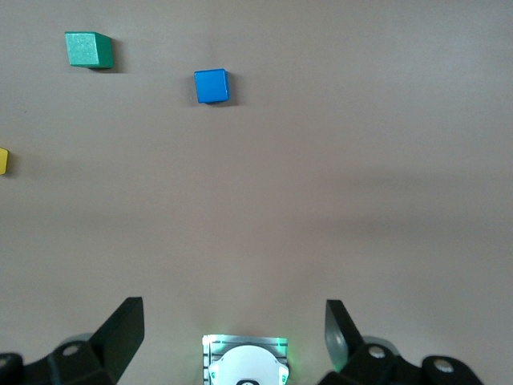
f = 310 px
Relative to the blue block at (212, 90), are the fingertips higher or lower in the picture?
In the picture, the fingertips appear lower than the blue block at (212, 90).
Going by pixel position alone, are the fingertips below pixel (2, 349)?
No.
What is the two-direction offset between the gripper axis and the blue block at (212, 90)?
To line the gripper up with the blue block at (212, 90) in its own frame, it should move 0.060 meters left and 0.187 meters up.
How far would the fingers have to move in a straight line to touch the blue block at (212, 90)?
The fingertips are 0.411 meters from the blue block at (212, 90).
